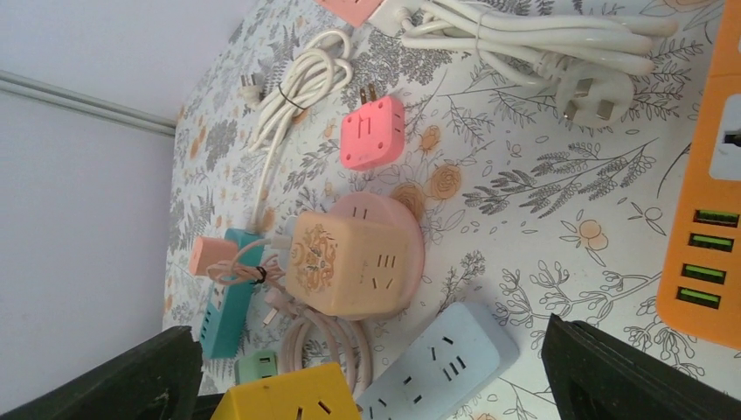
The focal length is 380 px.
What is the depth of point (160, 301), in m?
0.743
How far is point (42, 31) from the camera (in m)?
0.602
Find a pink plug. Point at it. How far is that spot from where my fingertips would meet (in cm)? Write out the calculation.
Where the fingertips would meet: at (379, 346), depth ≈ 9.5 cm
Pink plug: at (371, 131), depth ≈ 32.0 cm
Ahead = object depth - fingertip depth = 32.0 - 9.5 = 22.5 cm
Right of the fingertips ≈ -0.2 cm
Down from the fingertips ≈ -10.3 cm
Total distance = √(ahead² + right² + down²) = √(22.5² + (-0.2)² + (-10.3)²) = 24.7 cm
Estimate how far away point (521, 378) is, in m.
0.215
